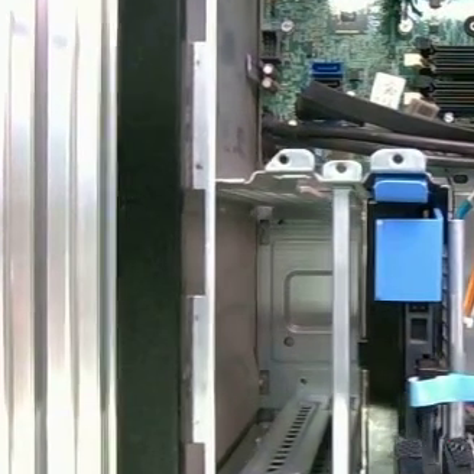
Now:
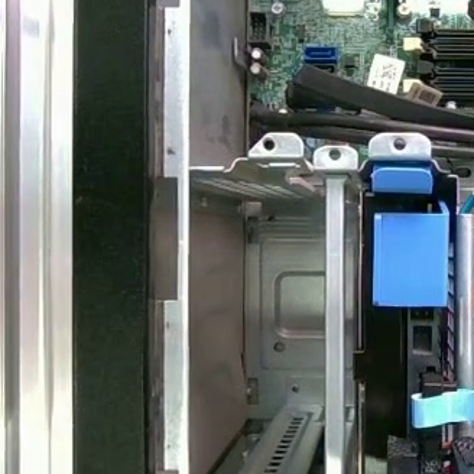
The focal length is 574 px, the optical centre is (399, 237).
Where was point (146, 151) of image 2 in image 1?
[178, 166]
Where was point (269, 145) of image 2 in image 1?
[283, 160]
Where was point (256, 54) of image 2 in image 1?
[268, 69]
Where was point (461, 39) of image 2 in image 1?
[458, 55]
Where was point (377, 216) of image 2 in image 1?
[379, 221]
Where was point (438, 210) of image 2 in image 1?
[433, 216]
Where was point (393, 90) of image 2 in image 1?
[395, 104]
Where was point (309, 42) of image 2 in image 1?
[317, 58]
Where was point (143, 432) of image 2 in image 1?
[176, 410]
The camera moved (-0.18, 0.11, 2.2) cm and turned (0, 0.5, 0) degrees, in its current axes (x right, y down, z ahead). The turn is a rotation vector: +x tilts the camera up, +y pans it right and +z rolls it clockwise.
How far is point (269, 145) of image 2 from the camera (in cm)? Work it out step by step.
Same point in image 1: (283, 160)
Lens distortion: small
Without the rotation = (283, 160) rotated by (0, -0.5, 0) degrees = (278, 160)
Shift in y = 160 - 145 = 15 px
Pixels from centre = 160 - 237 = -77 px
Depth = (focal length * move down - pixels from centre * move ahead) / shift = (574 * 0.11 - (-77) * 2.2) / 15 = (63.14 - (-169.4)) / 15 = 232.54 / 15 = 15.5 cm
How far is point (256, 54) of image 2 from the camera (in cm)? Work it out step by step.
Same point in image 1: (268, 69)
Lens distortion: small
Without the rotation = (268, 69) rotated by (0, -0.5, 0) degrees = (263, 69)
Shift in y = 69 - 54 = 15 px
Pixels from centre = 69 - 237 = -168 px
Depth = (focal length * move down - pixels from centre * move ahead) / shift = (574 * 0.11 - (-168) * 2.2) / 15 = (63.14 - (-369.6)) / 15 = 432.74 / 15 = 28.8 cm
